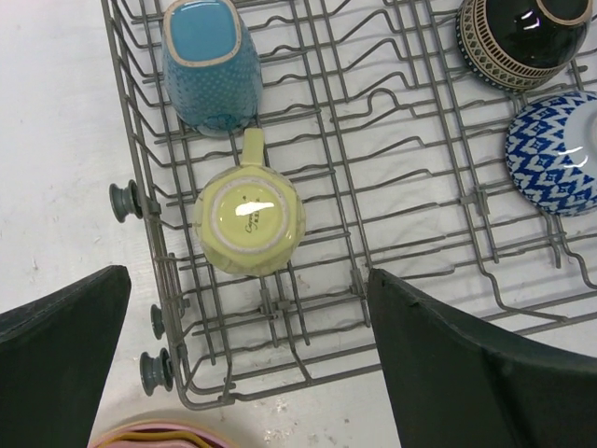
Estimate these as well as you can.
Prompt: How far are the pincers' tips from the light-blue mug at (212,63) in centimetres? Return JSON.
Response: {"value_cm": 17.0}

Prompt: Measure the sideways offset of the blue-white bowl at (577,145) from the jaws. In centimetres, please. Return JSON. Positive means right.
Response: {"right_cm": 26.3}

Prompt: How far does the TCP still need to travel forward to reach the level of the blue-white bowl at (577,145) in centimetres? Return JSON.
Response: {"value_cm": 18.1}

